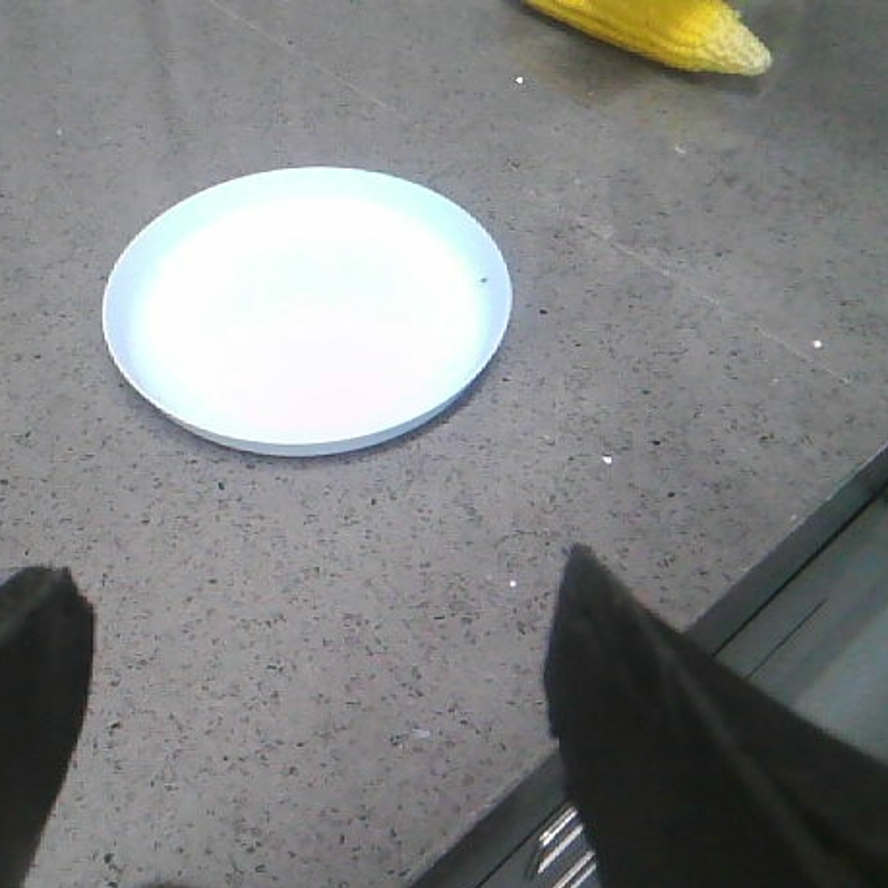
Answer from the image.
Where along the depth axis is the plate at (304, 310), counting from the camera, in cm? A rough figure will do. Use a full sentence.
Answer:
Along the camera's viewing axis, the plate at (304, 310) is 44 cm out.
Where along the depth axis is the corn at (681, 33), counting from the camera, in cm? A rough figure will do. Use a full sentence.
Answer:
Along the camera's viewing axis, the corn at (681, 33) is 54 cm out.
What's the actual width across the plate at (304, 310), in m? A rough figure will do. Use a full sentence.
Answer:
The width across the plate at (304, 310) works out to 0.18 m.
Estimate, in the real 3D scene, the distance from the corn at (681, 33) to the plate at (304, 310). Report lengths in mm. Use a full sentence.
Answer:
In the real scene, the corn at (681, 33) and the plate at (304, 310) are separated by 289 mm, point to point.
